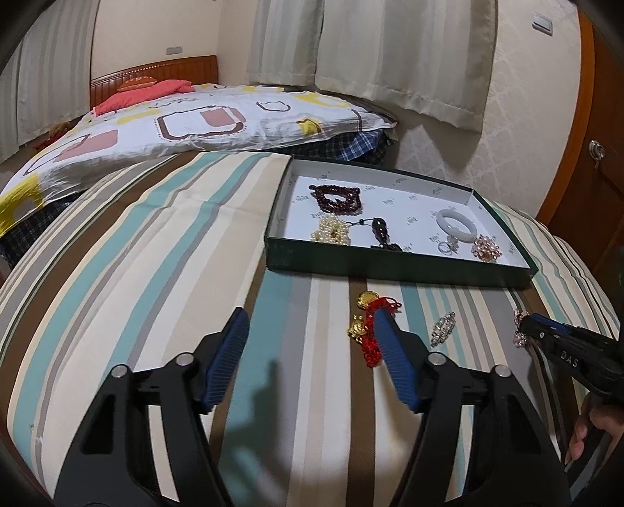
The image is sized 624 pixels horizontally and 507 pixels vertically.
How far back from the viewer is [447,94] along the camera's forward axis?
622 millimetres

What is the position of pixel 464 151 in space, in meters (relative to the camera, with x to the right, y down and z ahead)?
(0.595, -0.392, 0.747)

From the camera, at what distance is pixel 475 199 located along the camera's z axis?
35.0 centimetres

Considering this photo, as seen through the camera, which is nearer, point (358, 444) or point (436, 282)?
point (358, 444)

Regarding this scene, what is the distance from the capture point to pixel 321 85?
1039 mm

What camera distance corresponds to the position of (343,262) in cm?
20.0

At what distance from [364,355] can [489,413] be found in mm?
111

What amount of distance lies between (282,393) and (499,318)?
22.1cm

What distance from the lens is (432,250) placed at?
0.258 meters

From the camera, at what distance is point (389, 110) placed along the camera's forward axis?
0.908 metres

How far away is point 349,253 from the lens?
0.192 meters

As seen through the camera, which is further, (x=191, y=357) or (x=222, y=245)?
(x=222, y=245)

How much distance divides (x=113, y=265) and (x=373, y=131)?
93.6 centimetres

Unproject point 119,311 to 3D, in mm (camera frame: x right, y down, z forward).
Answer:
(-161, 50, 148)

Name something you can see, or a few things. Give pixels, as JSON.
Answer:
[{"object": "red knotted cord", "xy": [371, 351]}]

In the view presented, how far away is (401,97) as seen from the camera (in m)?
0.787

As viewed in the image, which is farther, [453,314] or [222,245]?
[222,245]

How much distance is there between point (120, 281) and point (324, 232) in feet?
0.678
